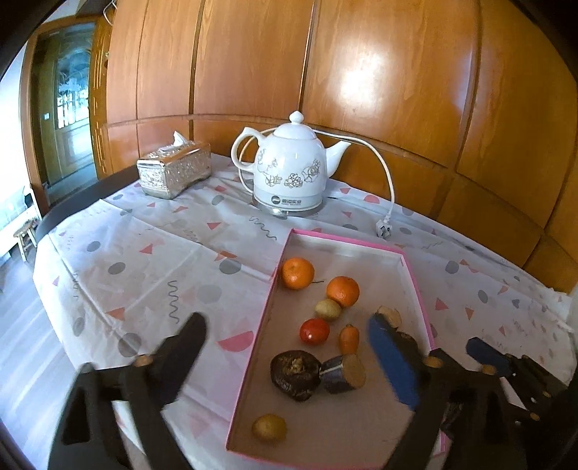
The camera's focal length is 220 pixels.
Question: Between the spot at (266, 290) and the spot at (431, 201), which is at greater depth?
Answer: spot at (431, 201)

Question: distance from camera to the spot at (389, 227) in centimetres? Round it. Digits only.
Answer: 40

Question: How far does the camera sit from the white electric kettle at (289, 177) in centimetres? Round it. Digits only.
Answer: 38

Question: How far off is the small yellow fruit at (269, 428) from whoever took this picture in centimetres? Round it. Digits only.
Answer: 13

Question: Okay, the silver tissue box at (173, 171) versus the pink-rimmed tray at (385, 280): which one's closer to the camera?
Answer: pink-rimmed tray

